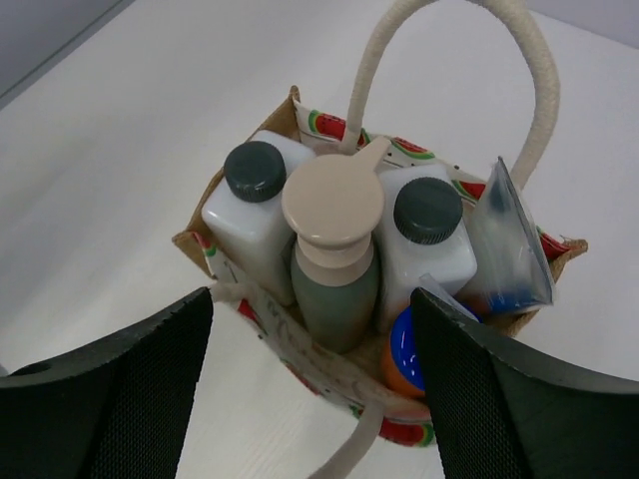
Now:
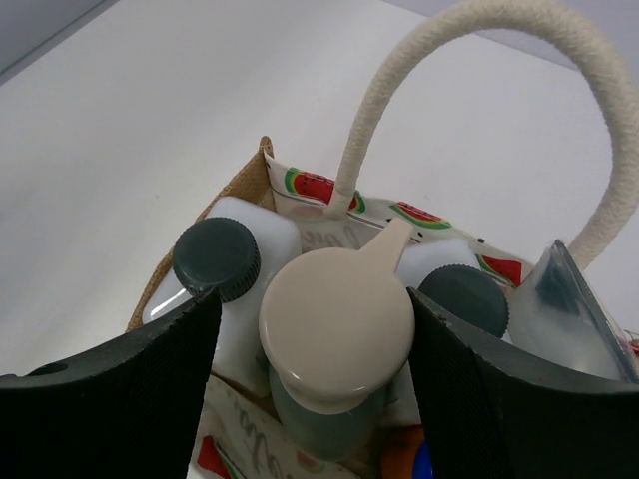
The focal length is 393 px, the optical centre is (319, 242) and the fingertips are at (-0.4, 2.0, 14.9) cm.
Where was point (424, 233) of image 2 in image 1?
[415, 163]
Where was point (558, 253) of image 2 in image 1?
[499, 166]
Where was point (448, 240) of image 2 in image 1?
[429, 166]
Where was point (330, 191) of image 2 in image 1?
[343, 129]
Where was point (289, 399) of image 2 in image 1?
[303, 277]
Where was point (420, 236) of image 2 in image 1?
[412, 165]
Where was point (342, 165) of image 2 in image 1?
[351, 106]
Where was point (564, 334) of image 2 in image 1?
[503, 228]
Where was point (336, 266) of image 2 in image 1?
[334, 165]
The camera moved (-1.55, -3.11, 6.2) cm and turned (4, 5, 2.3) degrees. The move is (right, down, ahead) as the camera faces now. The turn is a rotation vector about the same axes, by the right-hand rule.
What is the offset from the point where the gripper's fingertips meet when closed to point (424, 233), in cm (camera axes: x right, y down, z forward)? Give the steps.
Match in image 1: (415, 163)
Lens distortion: small
Corrected for the turn = (415, 163) rotated by (-4, -5, -2.3) degrees = (376, 189)
Parallax in x = 376 - 424 = -48 px
Pixels from centre = 376 - 319 = 57 px
Depth = (focal length * move right - pixels from centre * move ahead) / parallax = (393 * (-1.55) - 57 * 6.2) / (-48) = (-609.15 - 353.4) / (-48) = -962.55 / (-48) = 20.1 cm
Right of the camera = (x - centre x) * depth / focal length = (424 - 319) * 20.1 / 393 = 5.4 cm
Down from the camera = (y - centre y) * depth / focal length = (233 - 242) * 20.1 / 393 = -0.5 cm
Offset = (right, down, depth) - fingertips = (5.4, -0.5, 20.1) - (-0.4, 2.0, 14.9) = (5.8, -2.5, 5.2) cm
Between the fingers? no
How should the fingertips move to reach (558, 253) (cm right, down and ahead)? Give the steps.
Match in image 1: (499, 166)
Lens distortion: small
Corrected for the turn = (499, 166) rotated by (-4, -5, -2.3) degrees = (455, 190)
Parallax in x = 455 - 558 = -103 px
Pixels from centre = 455 - 319 = 136 px
Depth = (focal length * move right - pixels from centre * move ahead) / parallax = (393 * (-1.55) - 136 * 6.2) / (-103) = (-609.15 - 843.2) / (-103) = -1452.35 / (-103) = 14.1 cm
Right of the camera = (x - centre x) * depth / focal length = (558 - 319) * 14.1 / 393 = 8.6 cm
Down from the camera = (y - centre y) * depth / focal length = (253 - 242) * 14.1 / 393 = 0.4 cm
Offset = (right, down, depth) - fingertips = (8.6, 0.4, 14.1) - (-0.4, 2.0, 14.9) = (9.0, -1.6, -0.8) cm
Between the fingers? no
